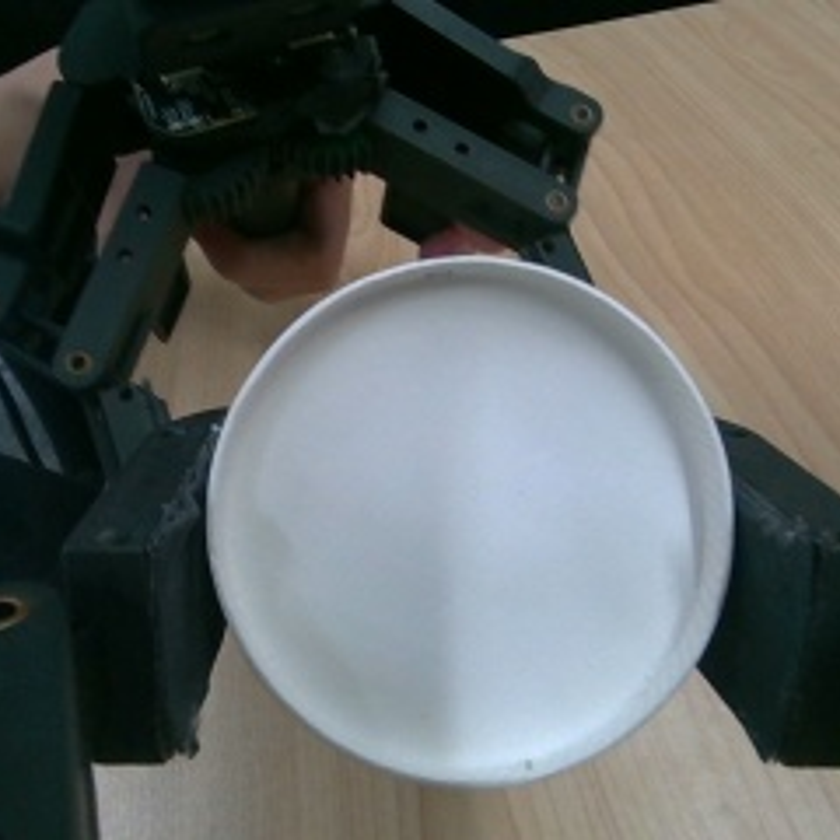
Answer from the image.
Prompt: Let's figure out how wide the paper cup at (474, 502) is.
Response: 5.4 cm

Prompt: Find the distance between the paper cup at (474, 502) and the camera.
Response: 8.3 cm

